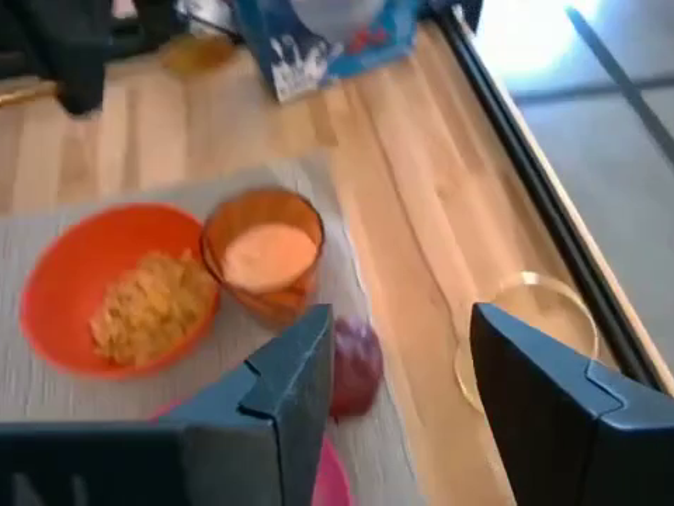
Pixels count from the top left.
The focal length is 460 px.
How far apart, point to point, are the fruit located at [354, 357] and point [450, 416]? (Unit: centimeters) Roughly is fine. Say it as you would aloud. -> Ten centimetres
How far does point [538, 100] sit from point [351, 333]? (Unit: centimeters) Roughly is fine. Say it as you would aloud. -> One hundred eighty-six centimetres
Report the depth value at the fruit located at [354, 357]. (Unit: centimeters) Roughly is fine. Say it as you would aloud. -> Thirty-five centimetres
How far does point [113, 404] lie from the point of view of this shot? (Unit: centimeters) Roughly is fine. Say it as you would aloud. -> Thirty-nine centimetres
